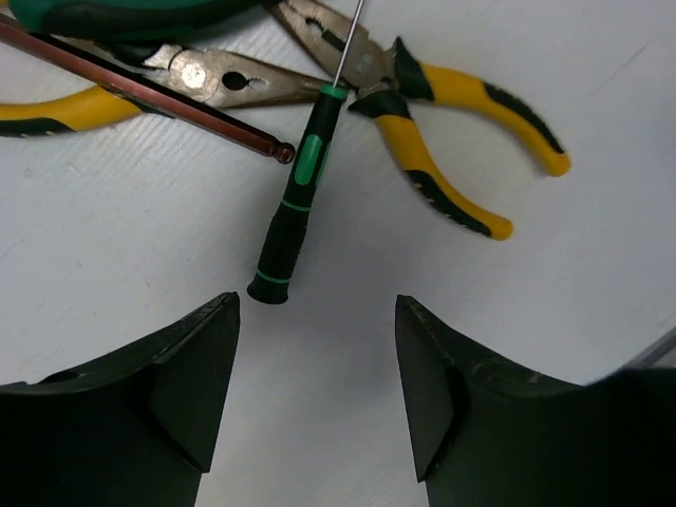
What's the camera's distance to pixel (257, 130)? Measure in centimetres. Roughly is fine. About 16 cm.
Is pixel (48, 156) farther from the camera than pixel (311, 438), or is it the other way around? Pixel (311, 438).
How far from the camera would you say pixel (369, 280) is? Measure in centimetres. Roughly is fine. About 21 cm.
